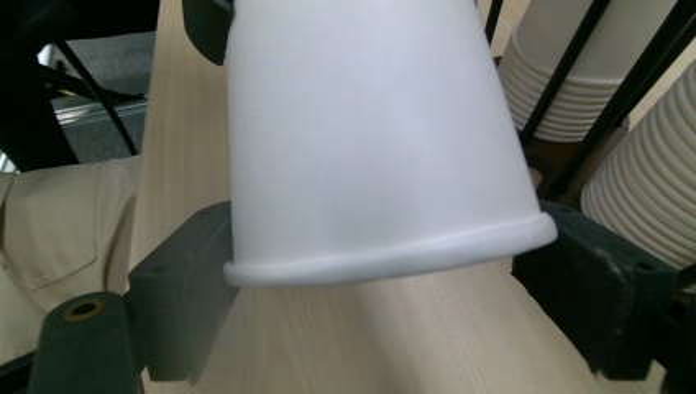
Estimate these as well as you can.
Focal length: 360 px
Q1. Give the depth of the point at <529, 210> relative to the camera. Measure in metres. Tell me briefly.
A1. The depth of the point at <529, 210> is 0.070 metres.

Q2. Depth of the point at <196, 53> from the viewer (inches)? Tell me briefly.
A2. Measured from the camera, the point at <196, 53> is 11.9 inches away.

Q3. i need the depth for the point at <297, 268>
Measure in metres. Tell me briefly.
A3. The camera sees the point at <297, 268> at a depth of 0.062 metres.

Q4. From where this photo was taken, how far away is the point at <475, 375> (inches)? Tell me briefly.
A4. The point at <475, 375> lies at roughly 6.1 inches from the camera.

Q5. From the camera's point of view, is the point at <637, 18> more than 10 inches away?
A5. no

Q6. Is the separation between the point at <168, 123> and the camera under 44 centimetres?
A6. yes

